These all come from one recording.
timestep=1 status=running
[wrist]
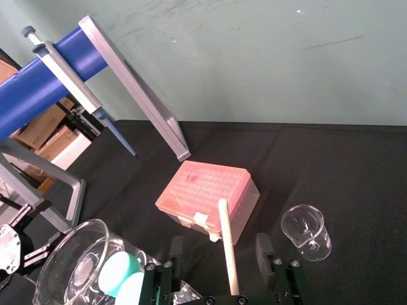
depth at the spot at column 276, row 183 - 34.2cm
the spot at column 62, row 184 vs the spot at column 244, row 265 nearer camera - the spot at column 244, row 265
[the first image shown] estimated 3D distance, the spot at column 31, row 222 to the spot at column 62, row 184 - 11.9cm
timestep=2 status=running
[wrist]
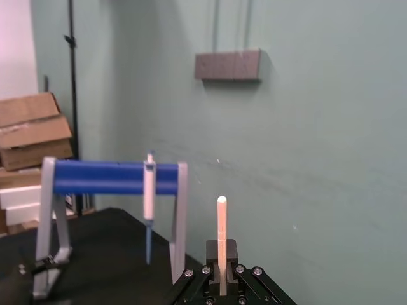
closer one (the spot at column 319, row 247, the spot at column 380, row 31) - the spot at column 380, row 31
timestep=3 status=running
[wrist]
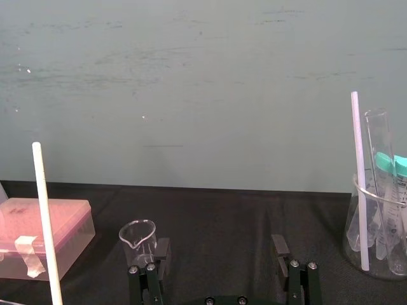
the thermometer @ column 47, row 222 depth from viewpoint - 16.1cm
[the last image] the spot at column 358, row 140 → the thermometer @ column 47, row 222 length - 30.0cm
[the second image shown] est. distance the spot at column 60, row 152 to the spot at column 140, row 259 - 140.9cm
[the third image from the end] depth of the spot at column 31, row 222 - 63.4cm
